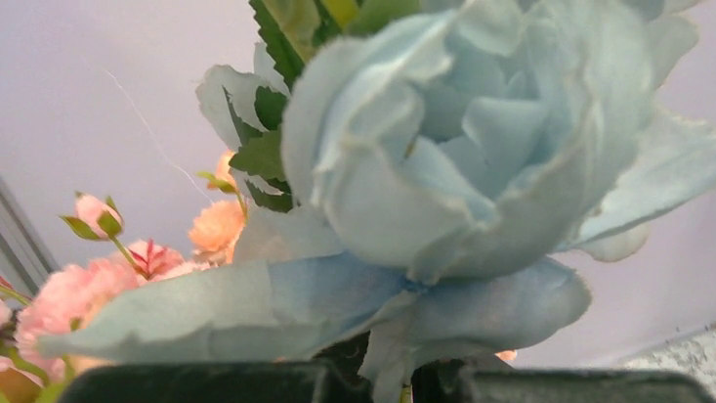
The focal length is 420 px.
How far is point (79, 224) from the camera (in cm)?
26.9
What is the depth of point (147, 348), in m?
0.063
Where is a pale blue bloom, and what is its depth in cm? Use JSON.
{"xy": [487, 151], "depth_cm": 6.1}
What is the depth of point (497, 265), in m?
0.067
